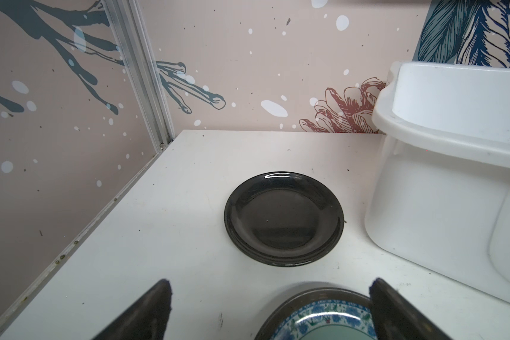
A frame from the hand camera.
Input: If the white plastic bin at <461, 210> had to be moved to sit on the centre marker, should it go left or right?
A. left
B. right
Output: A. left
Input: If the goal is to get the white plastic bin at <461, 210> nearer the photo's vertical midline, should I tap its right or left side?
A. left
B. right
Output: B. right
